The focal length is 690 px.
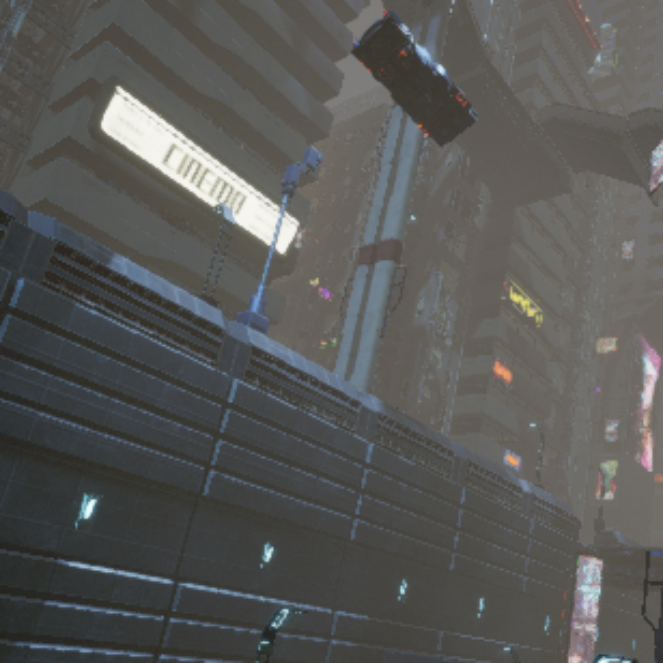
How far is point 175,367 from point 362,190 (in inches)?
1589

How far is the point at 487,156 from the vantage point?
4947 cm

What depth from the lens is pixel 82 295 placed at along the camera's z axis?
19272 mm

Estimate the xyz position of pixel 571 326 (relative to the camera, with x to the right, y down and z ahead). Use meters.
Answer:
(21.97, -0.52, 60.67)

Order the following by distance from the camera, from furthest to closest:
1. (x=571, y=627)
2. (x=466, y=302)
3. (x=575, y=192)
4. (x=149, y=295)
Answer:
(x=575, y=192), (x=466, y=302), (x=571, y=627), (x=149, y=295)

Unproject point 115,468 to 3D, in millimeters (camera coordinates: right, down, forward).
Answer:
(-5254, 3568, 18415)

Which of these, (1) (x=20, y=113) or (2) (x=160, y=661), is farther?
(1) (x=20, y=113)

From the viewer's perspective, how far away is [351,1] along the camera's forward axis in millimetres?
46227

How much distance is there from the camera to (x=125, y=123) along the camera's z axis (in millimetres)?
33573

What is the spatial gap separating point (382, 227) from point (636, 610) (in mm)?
28364

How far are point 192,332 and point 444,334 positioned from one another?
2777cm

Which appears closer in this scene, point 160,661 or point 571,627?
point 160,661

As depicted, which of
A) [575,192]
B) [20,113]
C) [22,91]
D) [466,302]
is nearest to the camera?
[20,113]

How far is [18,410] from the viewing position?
56.5 ft

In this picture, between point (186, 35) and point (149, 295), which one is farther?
point (186, 35)

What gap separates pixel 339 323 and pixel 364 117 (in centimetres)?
1996

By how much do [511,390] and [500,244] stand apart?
11634mm

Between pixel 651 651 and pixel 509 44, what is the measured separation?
5074 cm

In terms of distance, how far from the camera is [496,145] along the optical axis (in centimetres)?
4828

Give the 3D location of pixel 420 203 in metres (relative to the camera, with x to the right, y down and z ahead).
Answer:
(6.63, -8.73, 49.99)

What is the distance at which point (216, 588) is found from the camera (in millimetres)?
19745

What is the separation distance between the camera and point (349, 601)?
2316 cm

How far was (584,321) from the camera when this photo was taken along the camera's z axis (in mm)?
61510
